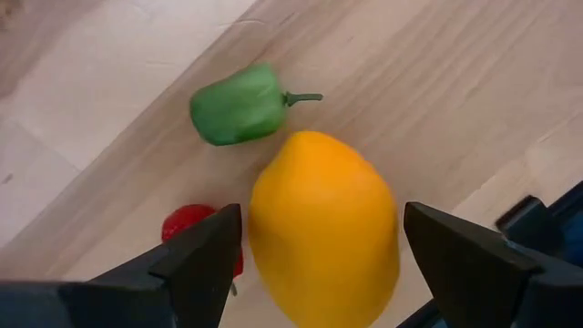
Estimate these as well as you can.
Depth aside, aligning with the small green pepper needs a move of 2.7 centimeters left and 4.2 centimeters up.
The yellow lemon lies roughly 2.3 centimeters from the fingertips.
